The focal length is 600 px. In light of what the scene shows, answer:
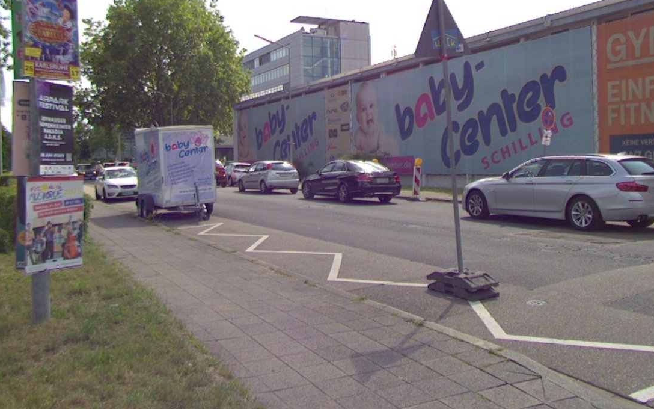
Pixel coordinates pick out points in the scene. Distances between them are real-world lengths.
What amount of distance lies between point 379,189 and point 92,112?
57.3 meters

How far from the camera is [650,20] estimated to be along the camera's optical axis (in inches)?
880

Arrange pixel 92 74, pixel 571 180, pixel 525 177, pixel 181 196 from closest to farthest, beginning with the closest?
pixel 571 180, pixel 525 177, pixel 181 196, pixel 92 74

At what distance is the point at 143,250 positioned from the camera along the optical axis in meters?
10.1

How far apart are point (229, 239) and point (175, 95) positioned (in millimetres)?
54273

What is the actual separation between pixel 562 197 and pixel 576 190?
0.34 m

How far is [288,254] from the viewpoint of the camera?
992 cm

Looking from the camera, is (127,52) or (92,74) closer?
(127,52)

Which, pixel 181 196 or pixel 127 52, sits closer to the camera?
pixel 181 196

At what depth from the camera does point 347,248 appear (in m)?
10.2

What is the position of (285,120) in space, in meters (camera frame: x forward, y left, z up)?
(50.13, 3.56, 6.86)

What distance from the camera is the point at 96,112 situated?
68.5 meters

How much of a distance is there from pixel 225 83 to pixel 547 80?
4504cm

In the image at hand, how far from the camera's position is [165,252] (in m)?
9.88

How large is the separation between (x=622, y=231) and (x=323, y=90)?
3466cm

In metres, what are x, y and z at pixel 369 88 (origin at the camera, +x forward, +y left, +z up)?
(38.83, -2.72, 7.29)

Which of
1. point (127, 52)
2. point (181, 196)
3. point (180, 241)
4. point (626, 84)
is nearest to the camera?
point (180, 241)

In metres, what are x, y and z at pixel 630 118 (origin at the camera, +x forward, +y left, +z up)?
(23.40, -11.67, 3.23)

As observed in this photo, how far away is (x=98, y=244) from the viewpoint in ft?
36.0

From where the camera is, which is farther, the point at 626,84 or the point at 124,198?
the point at 124,198

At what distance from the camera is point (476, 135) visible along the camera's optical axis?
30549 millimetres

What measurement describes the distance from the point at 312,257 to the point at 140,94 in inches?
2579

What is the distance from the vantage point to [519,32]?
27407 mm
